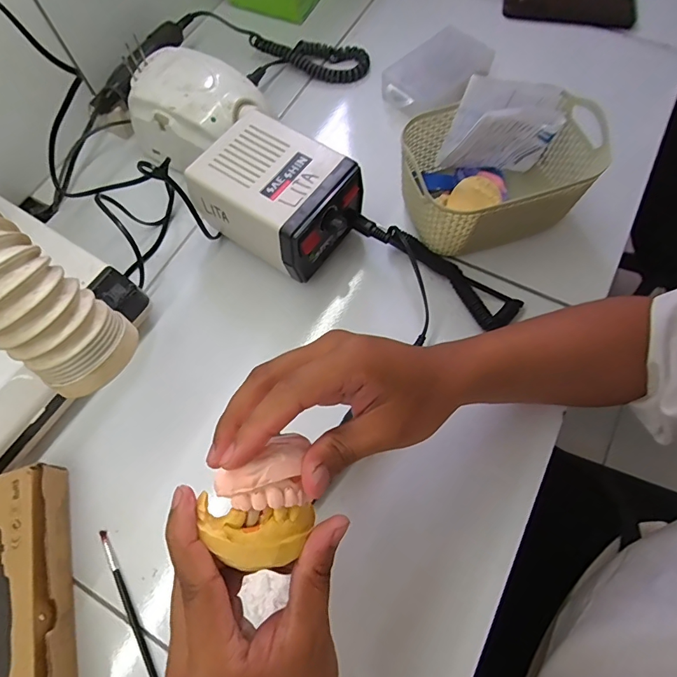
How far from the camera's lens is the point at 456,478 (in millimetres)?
384

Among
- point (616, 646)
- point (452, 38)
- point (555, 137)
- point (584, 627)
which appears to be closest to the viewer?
point (616, 646)

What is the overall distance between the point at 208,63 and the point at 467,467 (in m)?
0.465

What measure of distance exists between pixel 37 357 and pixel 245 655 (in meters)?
0.198

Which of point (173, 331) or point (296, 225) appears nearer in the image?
point (296, 225)

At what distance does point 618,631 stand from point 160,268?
19.45 inches

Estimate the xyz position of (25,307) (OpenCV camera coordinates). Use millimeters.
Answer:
(-170, -17, 236)

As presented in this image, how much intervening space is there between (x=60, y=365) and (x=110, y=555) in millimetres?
174

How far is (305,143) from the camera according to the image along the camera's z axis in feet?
1.260

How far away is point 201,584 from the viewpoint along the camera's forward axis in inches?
7.75

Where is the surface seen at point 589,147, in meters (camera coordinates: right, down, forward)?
(0.225, -0.171, 0.391)

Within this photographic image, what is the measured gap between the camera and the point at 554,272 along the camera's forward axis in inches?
17.74

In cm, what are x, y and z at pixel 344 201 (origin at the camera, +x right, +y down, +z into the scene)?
(0.5, -12.2, 38.9)

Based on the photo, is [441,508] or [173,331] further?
[173,331]

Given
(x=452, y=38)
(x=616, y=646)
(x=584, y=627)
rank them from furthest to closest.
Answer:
(x=452, y=38), (x=584, y=627), (x=616, y=646)

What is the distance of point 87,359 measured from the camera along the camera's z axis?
0.869 feet

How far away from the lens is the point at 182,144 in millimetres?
442

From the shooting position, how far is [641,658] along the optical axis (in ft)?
0.950

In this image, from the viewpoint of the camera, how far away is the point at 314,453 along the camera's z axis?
0.726 ft

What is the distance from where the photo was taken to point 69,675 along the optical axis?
12.03 inches

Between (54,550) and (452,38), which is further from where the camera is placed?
(452,38)

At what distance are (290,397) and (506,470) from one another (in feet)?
0.837

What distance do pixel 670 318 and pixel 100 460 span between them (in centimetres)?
47.2
